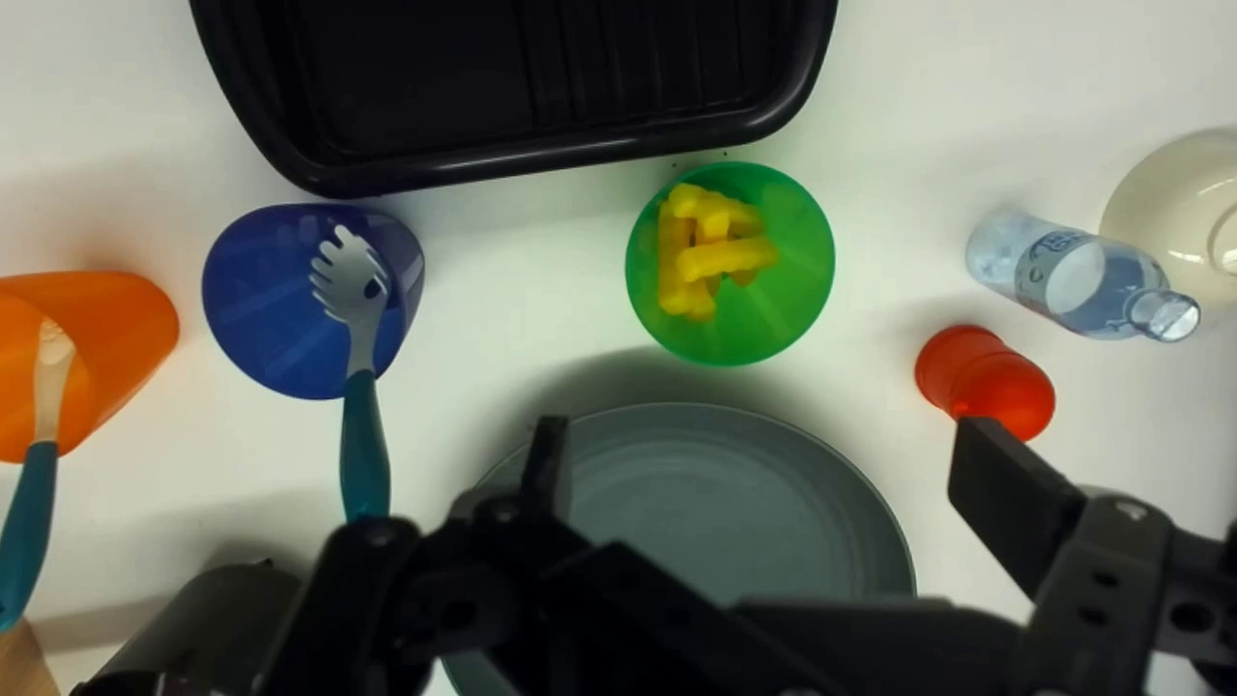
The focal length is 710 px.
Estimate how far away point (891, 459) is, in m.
0.38
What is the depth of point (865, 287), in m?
0.34
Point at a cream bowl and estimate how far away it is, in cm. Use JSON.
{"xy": [1174, 207], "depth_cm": 30.8}
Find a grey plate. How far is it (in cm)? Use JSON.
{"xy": [705, 504], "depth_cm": 38.5}
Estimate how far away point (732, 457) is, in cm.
36.8
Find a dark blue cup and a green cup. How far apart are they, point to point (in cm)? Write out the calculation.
Dark blue cup: pixel (266, 300), depth ≈ 30.6 cm
Green cup: pixel (773, 324), depth ≈ 29.0 cm
Difference in the image plane ≈ 21.6 cm
Depth difference = 30.6 - 29.0 = 1.6 cm
Total distance = √(difference in the image plane² + depth difference²) = √(21.6² + 1.6²) = 21.7 cm
